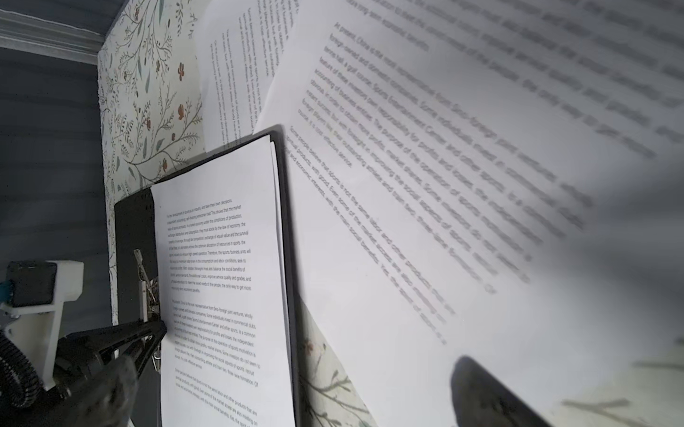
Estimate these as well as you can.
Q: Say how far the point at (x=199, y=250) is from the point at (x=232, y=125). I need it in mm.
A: 121 millimetres
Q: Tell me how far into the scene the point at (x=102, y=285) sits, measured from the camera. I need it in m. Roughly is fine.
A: 0.61 metres
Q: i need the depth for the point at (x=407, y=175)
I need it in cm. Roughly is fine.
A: 15 centimetres
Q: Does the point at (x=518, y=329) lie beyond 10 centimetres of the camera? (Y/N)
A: Y
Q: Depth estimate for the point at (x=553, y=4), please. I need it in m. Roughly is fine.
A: 0.12 metres
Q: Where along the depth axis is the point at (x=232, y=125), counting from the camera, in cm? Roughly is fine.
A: 25 centimetres
